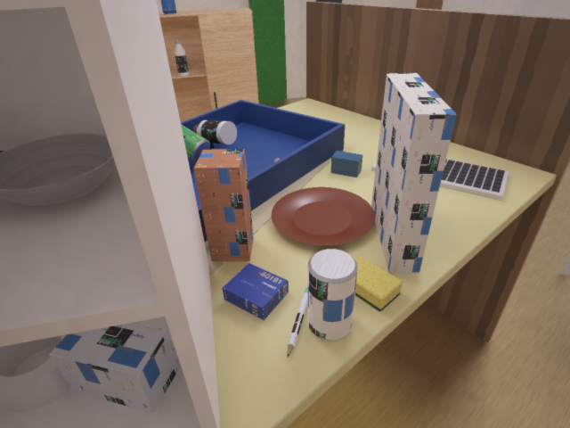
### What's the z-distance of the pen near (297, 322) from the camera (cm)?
55.1

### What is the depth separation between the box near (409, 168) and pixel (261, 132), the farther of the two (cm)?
65.0

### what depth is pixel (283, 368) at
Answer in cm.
50.1

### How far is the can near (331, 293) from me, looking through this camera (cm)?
47.7

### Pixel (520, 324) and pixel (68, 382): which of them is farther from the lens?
pixel (520, 324)

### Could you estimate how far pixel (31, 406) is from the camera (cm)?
44.2

